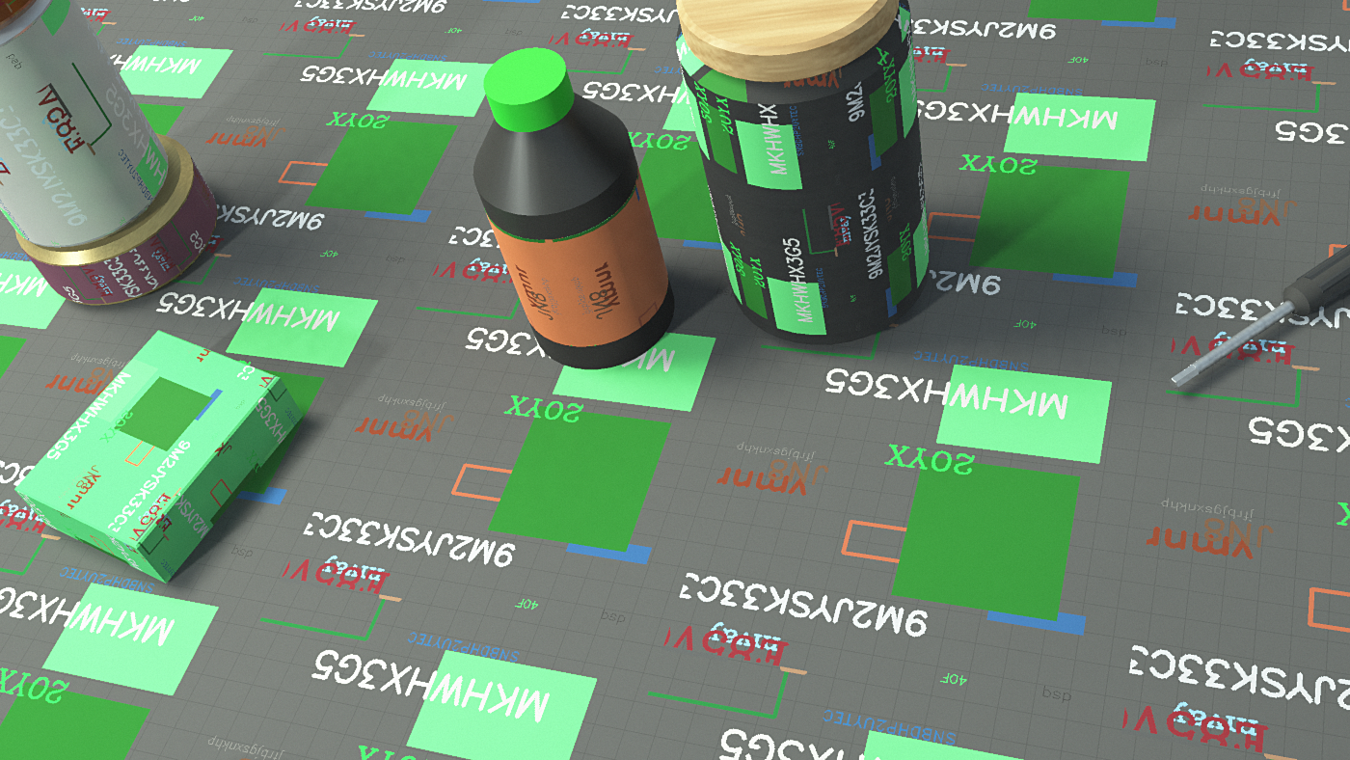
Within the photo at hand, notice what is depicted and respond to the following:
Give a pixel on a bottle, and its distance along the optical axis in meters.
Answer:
[571, 216], 0.553 meters

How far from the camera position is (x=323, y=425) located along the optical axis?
62.8cm

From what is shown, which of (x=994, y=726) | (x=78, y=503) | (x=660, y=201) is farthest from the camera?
(x=660, y=201)

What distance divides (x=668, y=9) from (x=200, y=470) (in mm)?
330

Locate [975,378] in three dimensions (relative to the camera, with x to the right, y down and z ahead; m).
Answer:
(0.115, -0.001, 0.583)

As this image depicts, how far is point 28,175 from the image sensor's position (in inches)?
25.00

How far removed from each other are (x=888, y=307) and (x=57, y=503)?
1.086 ft

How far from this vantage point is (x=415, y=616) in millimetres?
562

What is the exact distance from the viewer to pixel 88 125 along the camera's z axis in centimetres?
63.5

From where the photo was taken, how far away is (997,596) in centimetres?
52.3

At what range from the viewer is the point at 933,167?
0.657 metres

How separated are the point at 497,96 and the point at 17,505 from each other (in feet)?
0.905

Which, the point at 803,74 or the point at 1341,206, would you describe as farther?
the point at 1341,206

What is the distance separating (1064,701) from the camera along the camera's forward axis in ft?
1.626

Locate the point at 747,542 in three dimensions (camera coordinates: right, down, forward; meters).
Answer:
(0.026, 0.059, 0.555)

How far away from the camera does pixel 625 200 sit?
1.857ft

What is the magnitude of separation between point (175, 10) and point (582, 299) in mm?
386

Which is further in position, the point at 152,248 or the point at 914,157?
the point at 152,248
